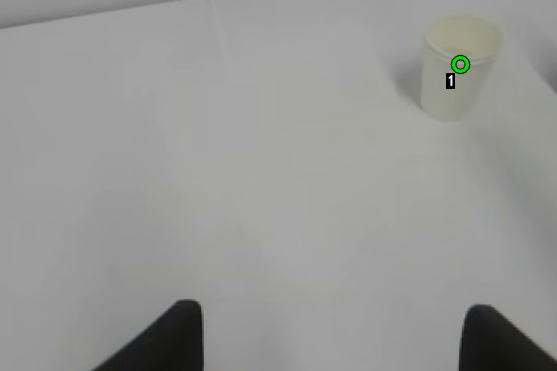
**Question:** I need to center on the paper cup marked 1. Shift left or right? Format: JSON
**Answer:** {"value": "right"}

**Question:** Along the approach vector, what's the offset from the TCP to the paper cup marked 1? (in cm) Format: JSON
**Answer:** {"value_cm": 36.7}

